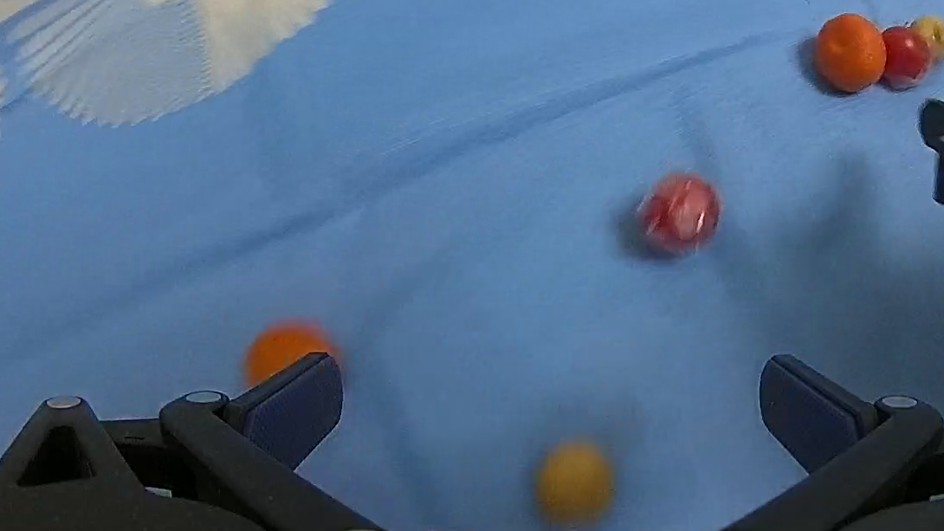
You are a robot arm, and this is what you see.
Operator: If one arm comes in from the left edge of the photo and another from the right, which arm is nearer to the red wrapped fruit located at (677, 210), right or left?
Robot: right
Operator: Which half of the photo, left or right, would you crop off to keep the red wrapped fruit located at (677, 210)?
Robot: left
